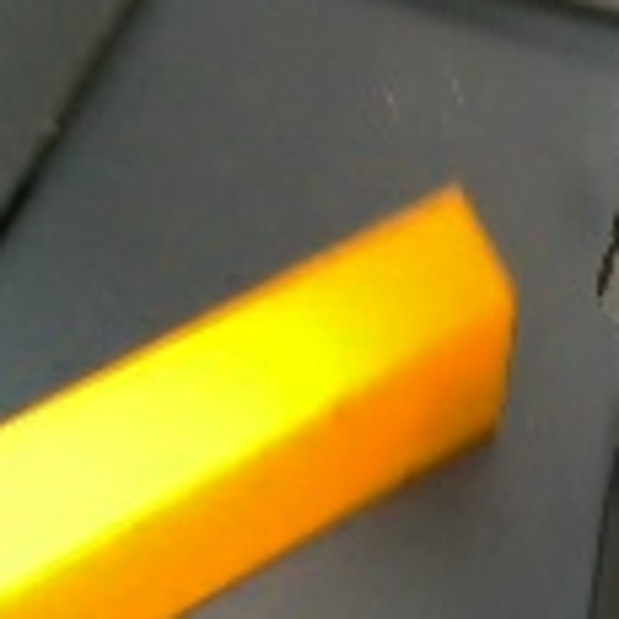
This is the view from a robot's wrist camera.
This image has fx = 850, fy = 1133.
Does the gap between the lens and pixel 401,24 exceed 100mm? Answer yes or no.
Yes
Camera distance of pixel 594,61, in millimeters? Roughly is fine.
Around 308mm.
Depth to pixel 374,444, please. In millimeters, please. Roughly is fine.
The camera is 218mm from pixel 374,444.
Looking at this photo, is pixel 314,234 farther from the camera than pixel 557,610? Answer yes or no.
Yes
